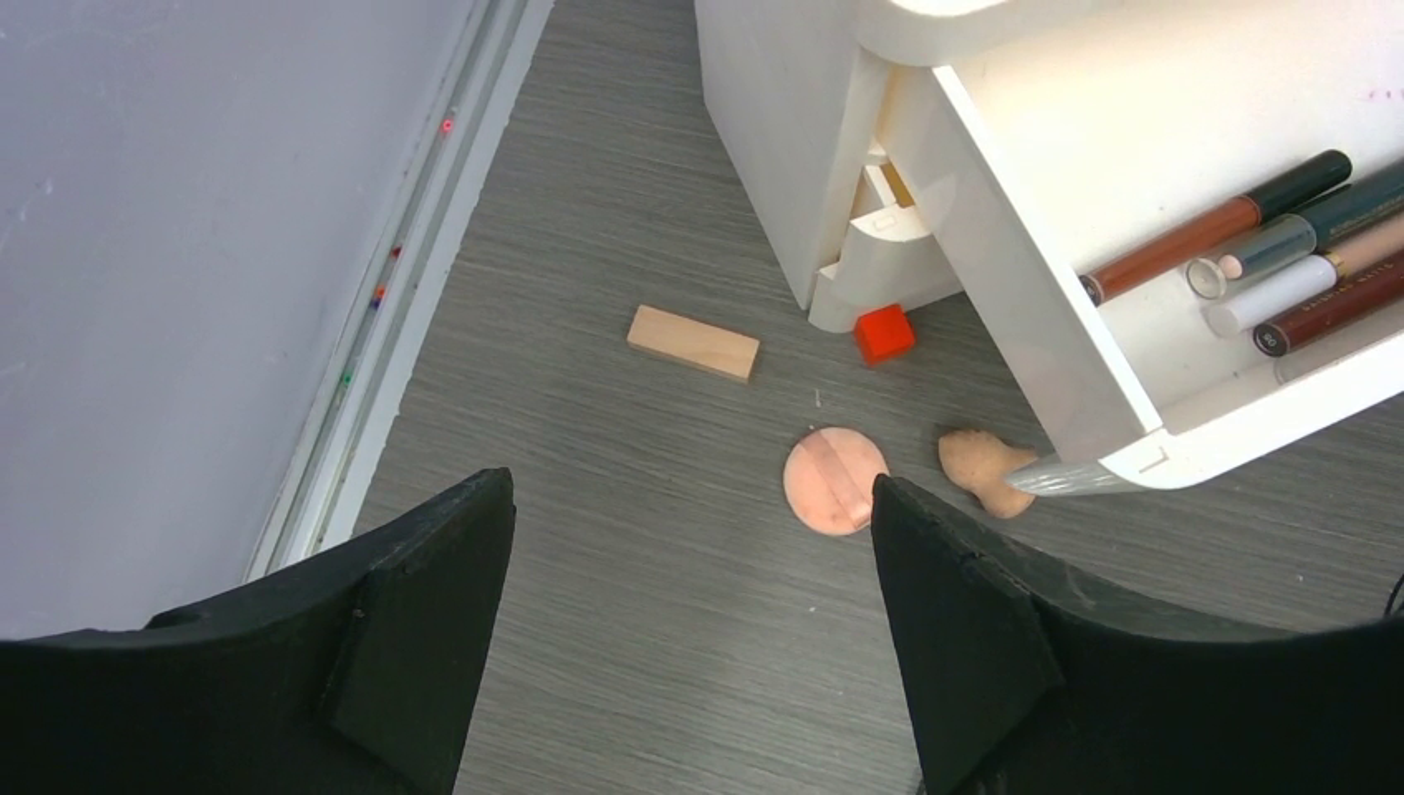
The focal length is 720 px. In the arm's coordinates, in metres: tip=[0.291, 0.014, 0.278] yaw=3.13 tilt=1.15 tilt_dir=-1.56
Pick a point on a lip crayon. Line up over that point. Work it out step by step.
Lip crayon: at (1323, 173)
Going straight down, the gripper lands at: (717, 562)
Error right in the image ≈ 0.221 m
Error up in the image ≈ 0.124 m
Image right, in the arm's axes = (cos(yaw), sin(yaw)) = (cos(3.13), sin(3.13)) = (-1.000, 0.012)
Image up, in the arm's axes = (-sin(yaw), cos(yaw)) = (-0.012, -1.000)
Move = error right * image right + error up * image up = 0.221 * (-1.000, 0.012) + 0.124 * (-0.012, -1.000) = (-0.222, -0.121) m
Target = tip + move = (0.291, 0.014) + (-0.222, -0.121) = (0.069, -0.107) m
Length of the move = sqrt((-0.222)^2 + (-0.121)^2) = 0.253 m
Lined up before moving (within 0.02 m)? 0.253 >= 0.02, so no
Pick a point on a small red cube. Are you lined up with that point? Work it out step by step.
Small red cube: at (884, 335)
Going straight down, the gripper lands at: (717, 562)
Error right in the image ≈ 0.097 m
Error up in the image ≈ 0.123 m
Image right, in the arm's axes = (cos(yaw), sin(yaw)) = (cos(3.13), sin(3.13)) = (-1.000, 0.012)
Image up, in the arm's axes = (-sin(yaw), cos(yaw)) = (-0.012, -1.000)
Move = error right * image right + error up * image up = 0.097 * (-1.000, 0.012) + 0.123 * (-0.012, -1.000) = (-0.098, -0.122) m
Target = tip + move = (0.291, 0.014) + (-0.098, -0.122) = (0.193, -0.108) m
Length of the move = sqrt((-0.098)^2 + (-0.122)^2) = 0.156 m
Lined up (within 0.02 m)? 0.156 >= 0.02, so no
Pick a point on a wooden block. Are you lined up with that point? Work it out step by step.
Wooden block: at (684, 340)
Going straight down, the gripper lands at: (717, 562)
Error right in the image ≈ -0.017 m
Error up in the image ≈ 0.127 m
Image right, in the arm's axes = (cos(yaw), sin(yaw)) = (cos(3.13), sin(3.13)) = (-1.000, 0.012)
Image up, in the arm's axes = (-sin(yaw), cos(yaw)) = (-0.012, -1.000)
Move = error right * image right + error up * image up = -0.017 * (-1.000, 0.012) + 0.127 * (-0.012, -1.000) = (0.015, -0.127) m
Target = tip + move = (0.291, 0.014) + (0.015, -0.127) = (0.306, -0.113) m
Length of the move = sqrt(0.015^2 + (-0.127)^2) = 0.128 m
Lined up (within 0.02 m)? 0.128 >= 0.02, so no
